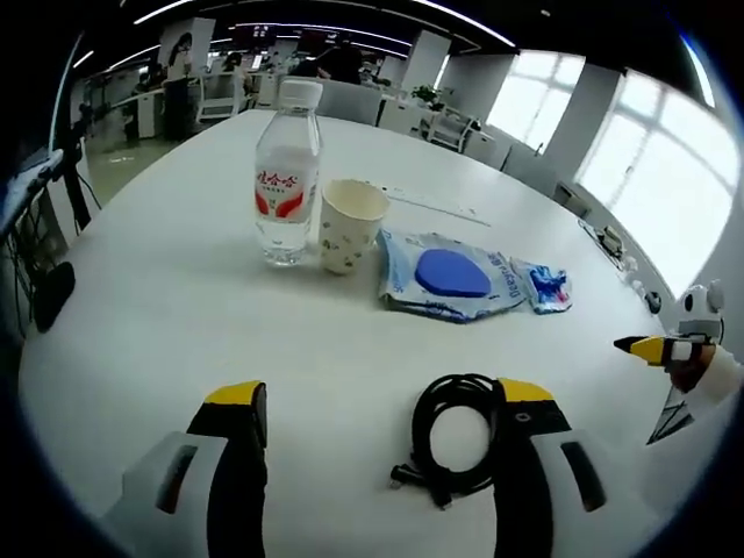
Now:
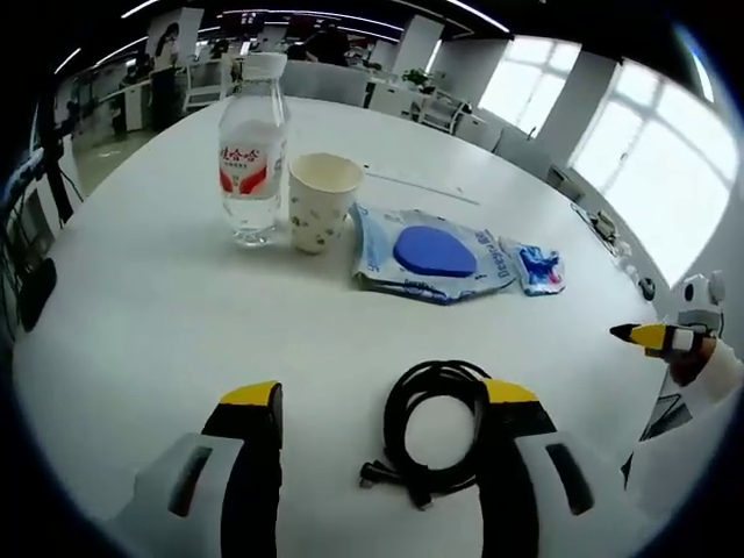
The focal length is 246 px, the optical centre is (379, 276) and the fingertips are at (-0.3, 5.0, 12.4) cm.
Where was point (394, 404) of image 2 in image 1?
[421, 413]
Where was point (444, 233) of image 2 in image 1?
[460, 255]
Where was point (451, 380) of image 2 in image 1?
[469, 392]
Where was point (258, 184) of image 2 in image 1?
[294, 208]
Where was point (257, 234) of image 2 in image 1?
[289, 254]
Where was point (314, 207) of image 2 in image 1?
[346, 233]
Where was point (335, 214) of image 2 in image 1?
[365, 239]
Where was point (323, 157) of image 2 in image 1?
[352, 184]
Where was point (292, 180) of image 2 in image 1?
[325, 206]
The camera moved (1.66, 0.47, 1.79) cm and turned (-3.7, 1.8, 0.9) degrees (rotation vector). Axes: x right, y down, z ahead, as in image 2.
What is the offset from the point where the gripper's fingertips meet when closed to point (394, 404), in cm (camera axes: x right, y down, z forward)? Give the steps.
In image 1: (421, 413)
Lens distortion: too large to triangulate
Depth by eye ≈ 15.2 cm
Right of the camera ≈ 1.0 cm
Down from the camera ≈ 8.8 cm
Offset = (right, down, depth) - fingertips = (1.0, 8.8, 15.2) - (-0.3, 5.0, 12.4) = (1.3, 3.8, 2.8) cm
Between the fingers? no
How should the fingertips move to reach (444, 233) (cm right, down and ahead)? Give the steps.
In image 1: (460, 255)
Lens distortion: small
Corrected for the turn = (460, 255) rotated by (3.7, -1.8, -0.9) degrees = (452, 238)
Shift in x = 452 - 444 = 8 px, too small to triangulate
Depth by eye ≈ 30.6 cm
Right of the camera ≈ 8.4 cm
Down from the camera ≈ -5.6 cm
Offset = (right, down, depth) - fingertips = (8.4, -5.6, 30.6) - (-0.3, 5.0, 12.4) = (8.7, -10.6, 18.2) cm
Between the fingers? no
